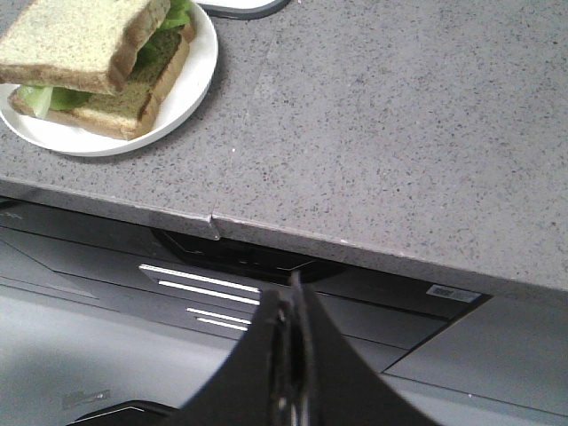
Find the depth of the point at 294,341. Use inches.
3.8 inches
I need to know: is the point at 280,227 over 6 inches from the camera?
yes
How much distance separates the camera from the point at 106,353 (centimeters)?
109.7 centimeters
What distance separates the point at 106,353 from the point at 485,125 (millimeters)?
1056 millimeters
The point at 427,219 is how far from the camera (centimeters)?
30.4 centimeters
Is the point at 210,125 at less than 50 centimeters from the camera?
yes
